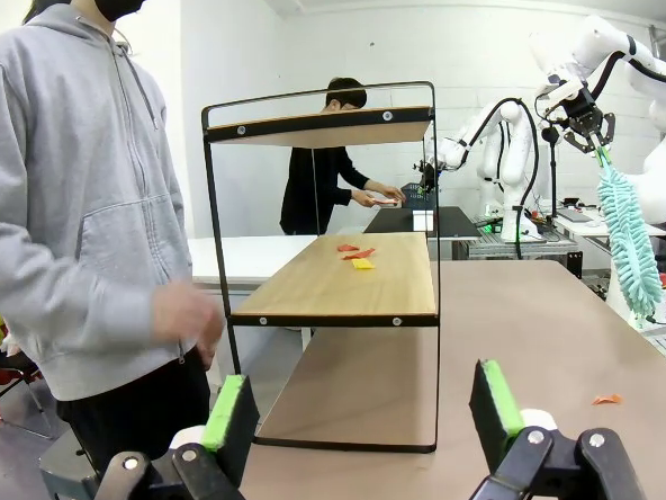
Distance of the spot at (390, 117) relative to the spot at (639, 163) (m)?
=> 4.27 m
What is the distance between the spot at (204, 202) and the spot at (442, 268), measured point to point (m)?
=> 1.49 m
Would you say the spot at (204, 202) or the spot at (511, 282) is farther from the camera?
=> The spot at (204, 202)
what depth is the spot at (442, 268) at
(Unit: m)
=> 1.05 m
